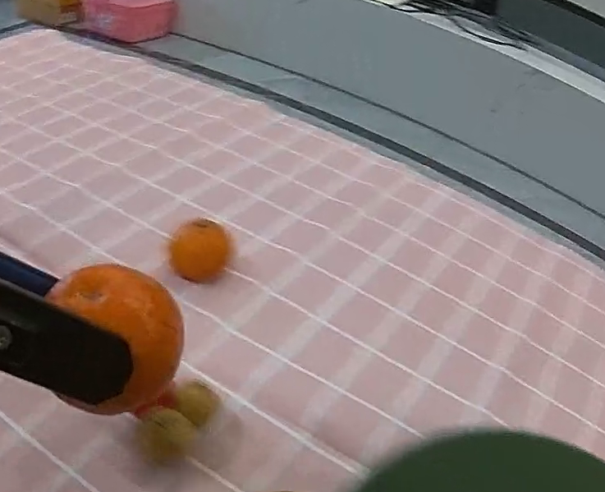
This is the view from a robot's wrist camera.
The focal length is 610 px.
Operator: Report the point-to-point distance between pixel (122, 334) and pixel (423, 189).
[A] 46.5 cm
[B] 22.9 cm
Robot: [A] 46.5 cm
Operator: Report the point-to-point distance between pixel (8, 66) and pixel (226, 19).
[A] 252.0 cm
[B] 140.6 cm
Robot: [B] 140.6 cm
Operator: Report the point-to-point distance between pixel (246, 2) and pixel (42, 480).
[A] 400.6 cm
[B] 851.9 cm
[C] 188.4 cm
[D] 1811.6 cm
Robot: [C] 188.4 cm
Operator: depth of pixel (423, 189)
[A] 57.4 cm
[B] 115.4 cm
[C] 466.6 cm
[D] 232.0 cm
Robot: [A] 57.4 cm
